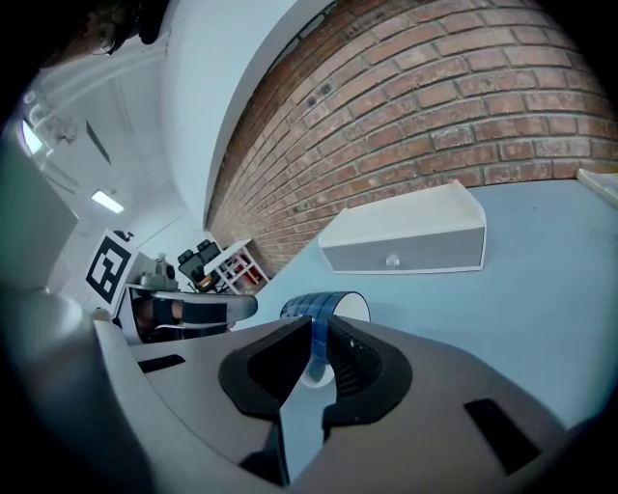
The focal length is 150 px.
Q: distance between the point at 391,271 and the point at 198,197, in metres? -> 2.260 m
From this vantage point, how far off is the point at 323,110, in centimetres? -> 38.2 cm
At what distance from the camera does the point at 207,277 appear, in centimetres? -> 231.0 cm
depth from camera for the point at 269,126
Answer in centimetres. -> 53.5 cm
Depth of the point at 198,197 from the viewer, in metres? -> 1.582 m
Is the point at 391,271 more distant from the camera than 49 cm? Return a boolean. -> False
